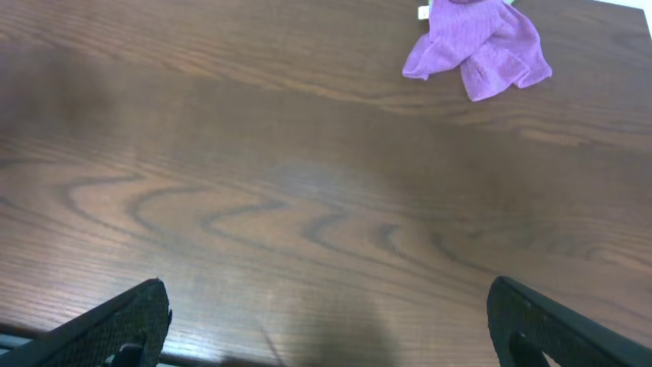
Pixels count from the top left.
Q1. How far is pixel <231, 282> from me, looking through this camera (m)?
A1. About 0.41 m from the camera.

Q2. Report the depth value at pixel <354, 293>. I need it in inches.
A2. It's 16 in away.

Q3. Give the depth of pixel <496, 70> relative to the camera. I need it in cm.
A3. Roughly 53 cm.

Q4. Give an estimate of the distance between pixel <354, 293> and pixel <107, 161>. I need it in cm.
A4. About 38 cm apart.

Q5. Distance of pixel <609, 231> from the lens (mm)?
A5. I'd estimate 468 mm.

